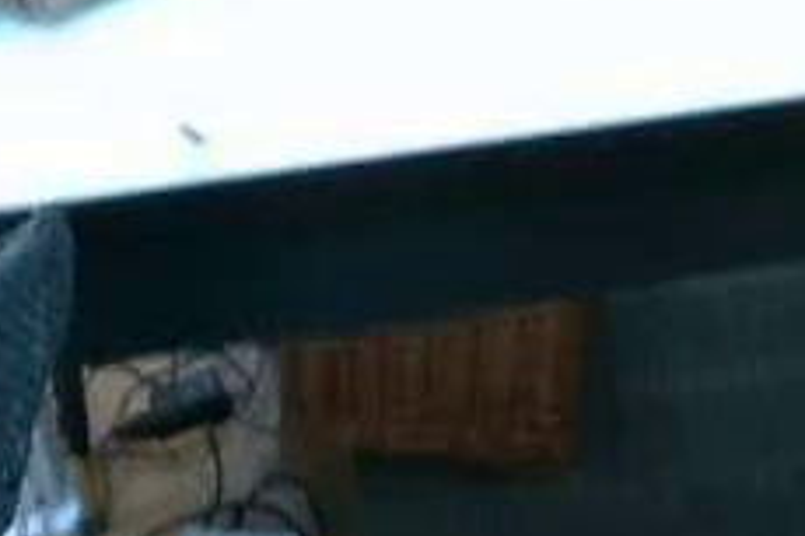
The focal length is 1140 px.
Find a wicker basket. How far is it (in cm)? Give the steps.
Pixel: (484, 390)
Edges: (285, 383), (579, 383)
Size in the image = 579 − 285 = 294 px
True size ≈ 29.3 cm
Distance = focal length × true size ÷ size in the image = 1140 × 29.3 ÷ 294 = 113.6 cm
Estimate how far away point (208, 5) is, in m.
0.303
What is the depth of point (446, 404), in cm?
114.5
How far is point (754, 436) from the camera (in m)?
1.176
